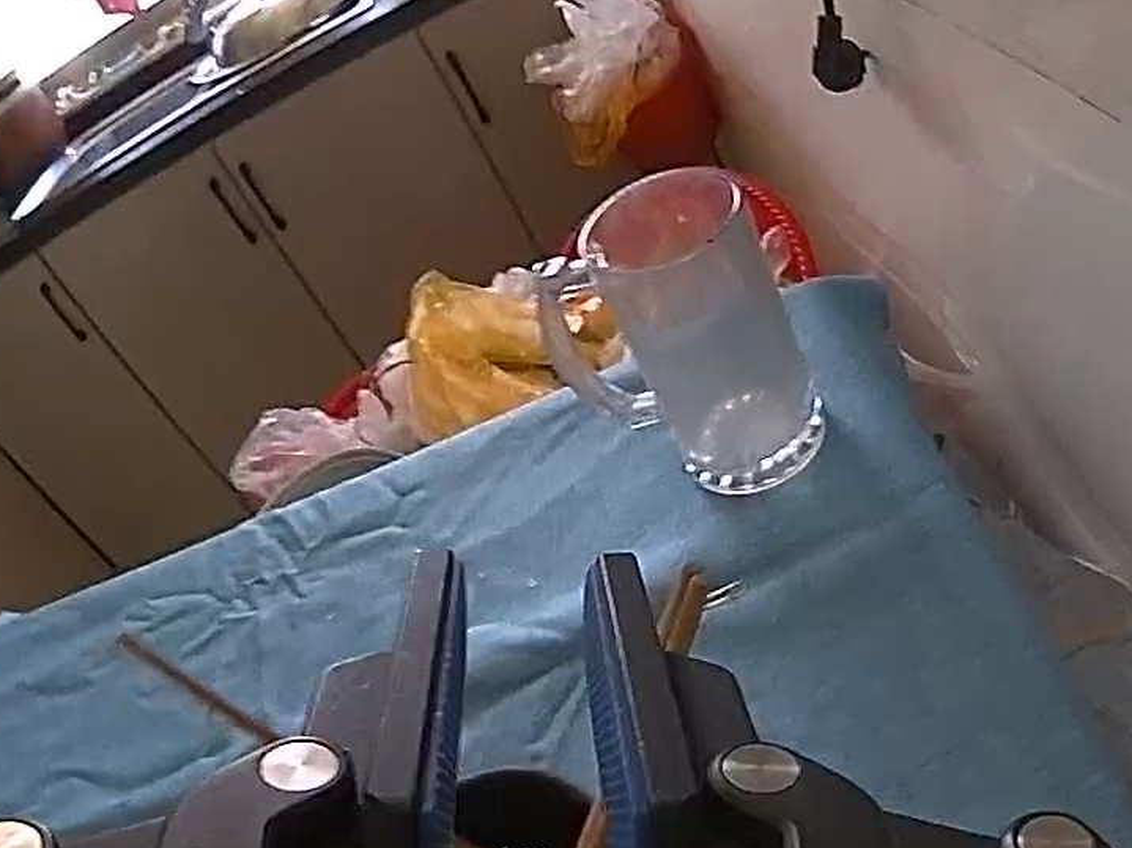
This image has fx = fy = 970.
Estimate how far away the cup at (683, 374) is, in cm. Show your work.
Real size: about 16.8 cm
Opposite edges: (614, 196), (730, 495)
Size in the image = sqrt((730 - 614)^2 + (495 - 196)^2) = 321 px
Distance = focal length * real size / size in the image = 970 * 16.8 / 321 = 50.8 cm
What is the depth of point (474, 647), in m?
0.478
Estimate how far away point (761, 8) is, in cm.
81.9
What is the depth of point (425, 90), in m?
1.433
